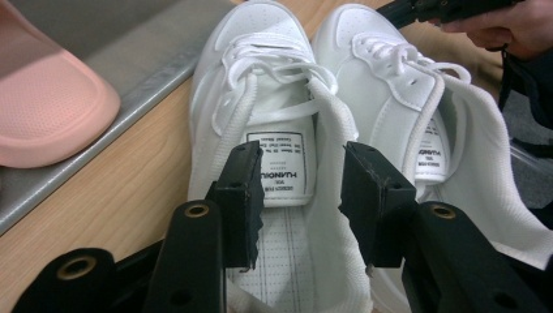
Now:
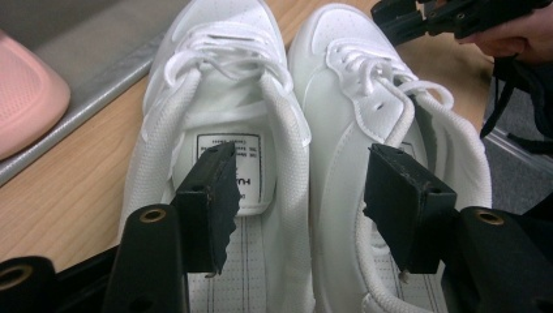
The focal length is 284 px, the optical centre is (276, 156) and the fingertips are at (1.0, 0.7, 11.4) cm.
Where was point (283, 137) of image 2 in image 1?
[337, 131]
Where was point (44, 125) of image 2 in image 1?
[99, 129]
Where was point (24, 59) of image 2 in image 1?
[81, 69]
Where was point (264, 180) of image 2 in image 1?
[308, 174]
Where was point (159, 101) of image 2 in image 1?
[227, 101]
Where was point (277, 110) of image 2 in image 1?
[332, 107]
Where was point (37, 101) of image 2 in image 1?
[95, 107]
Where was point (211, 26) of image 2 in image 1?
[251, 37]
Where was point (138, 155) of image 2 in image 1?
[211, 149]
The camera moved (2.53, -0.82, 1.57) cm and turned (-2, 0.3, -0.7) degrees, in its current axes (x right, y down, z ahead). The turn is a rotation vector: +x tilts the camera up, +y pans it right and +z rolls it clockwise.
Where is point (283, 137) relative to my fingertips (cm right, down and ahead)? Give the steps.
Same point in image 1: (337, 131)
Lens distortion: small
Without the rotation = (337, 131) rotated by (2, -0.3, 0.7) degrees = (336, 122)
Disparity in x = 336 - 283 = 53 px
Pixels from centre = 336 - 276 = 60 px
Depth = (focal length * move right - pixels from centre * move ahead) / disparity = (284 * 2.53 - 60 * 1.57) / 53 = (718.52 - 94.2) / 53 = 624.32 / 53 = 11.8 cm
Right of the camera = (x - centre x) * depth / focal length = (283 - 276) * 11.8 / 284 = 0.3 cm
Down from the camera = (y - centre y) * depth / focal length = (137 - 156) * 11.8 / 284 = -0.8 cm
Offset = (right, down, depth) - fingertips = (0.3, -0.8, 11.8) - (1.0, 0.7, 11.4) = (-0.7, -1.5, 0.4) cm
Between the fingers? maybe
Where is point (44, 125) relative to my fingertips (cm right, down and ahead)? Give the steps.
Same point in image 1: (99, 129)
Lens distortion: small
Without the rotation = (99, 129) rotated by (2, -0.3, 0.7) degrees = (97, 117)
Disparity in x = 97 - 44 = 53 px
Pixels from centre = 97 - 276 = -179 px
Depth = (focal length * move right - pixels from centre * move ahead) / disparity = (284 * 2.53 - (-179) * 1.57) / 53 = (718.52 - (-281.03)) / 53 = 999.55 / 53 = 18.9 cm
Right of the camera: about -15.6 cm
Down from the camera: about -2.1 cm
Offset = (right, down, depth) - fingertips = (-15.6, -2.1, 18.9) - (1.0, 0.7, 11.4) = (-16.6, -2.8, 7.5) cm
Between the fingers? no
